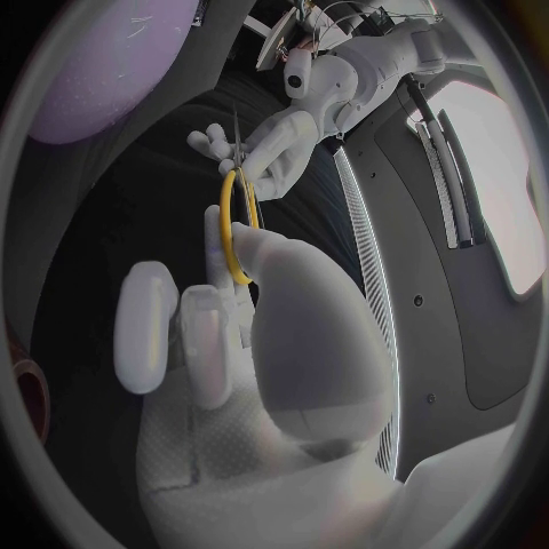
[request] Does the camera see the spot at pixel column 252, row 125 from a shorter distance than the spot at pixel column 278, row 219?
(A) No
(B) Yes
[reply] A
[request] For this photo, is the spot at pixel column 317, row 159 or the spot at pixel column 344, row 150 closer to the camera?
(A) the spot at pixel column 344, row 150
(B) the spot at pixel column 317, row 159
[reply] B
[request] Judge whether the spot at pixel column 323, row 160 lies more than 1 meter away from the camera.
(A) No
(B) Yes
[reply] B
